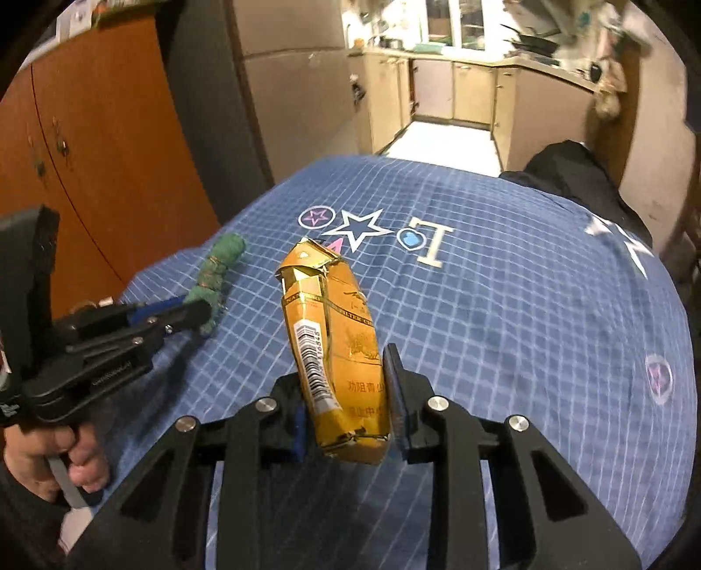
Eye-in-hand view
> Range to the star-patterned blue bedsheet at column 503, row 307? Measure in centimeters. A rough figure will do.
18 centimeters
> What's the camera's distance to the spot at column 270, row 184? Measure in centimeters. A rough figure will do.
78 centimeters
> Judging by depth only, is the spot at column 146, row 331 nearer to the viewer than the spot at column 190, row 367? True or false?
true
